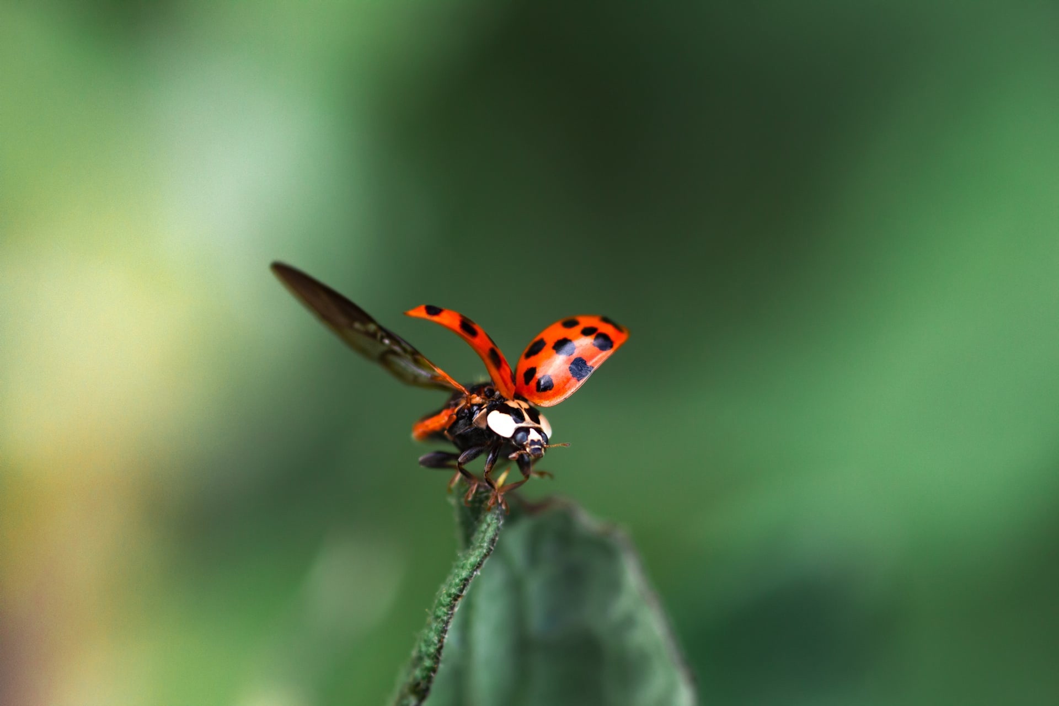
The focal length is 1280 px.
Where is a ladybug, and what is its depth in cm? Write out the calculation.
Location: (482, 402)
Edge pixels: (272, 269), (558, 402)
Apparent size = √((558 - 272)² + (402 - 269)²) = 315 px
Physical size ≈ 1.4 cm
Depth = focal length × physical size / apparent size = 1280 × 1.4 / 315 = 5.7 cm
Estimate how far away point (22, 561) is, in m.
0.073
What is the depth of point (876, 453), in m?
0.071
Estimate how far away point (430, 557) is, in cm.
6.3
